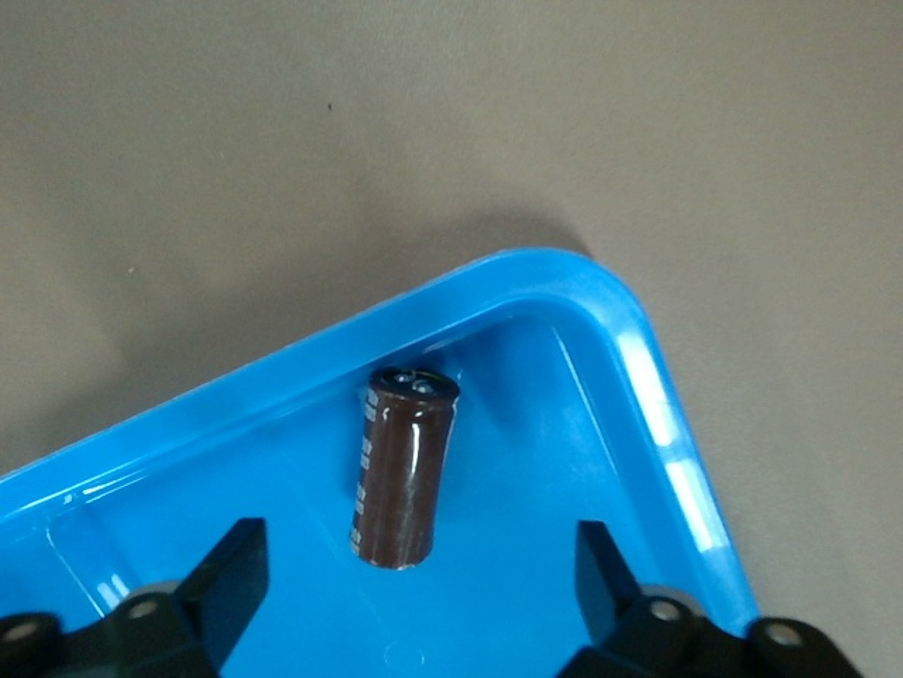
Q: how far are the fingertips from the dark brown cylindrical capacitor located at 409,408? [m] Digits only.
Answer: 0.043
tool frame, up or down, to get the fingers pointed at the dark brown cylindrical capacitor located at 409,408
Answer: up
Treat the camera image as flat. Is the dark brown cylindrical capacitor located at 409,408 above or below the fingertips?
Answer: above
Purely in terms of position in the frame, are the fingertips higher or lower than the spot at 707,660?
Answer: higher
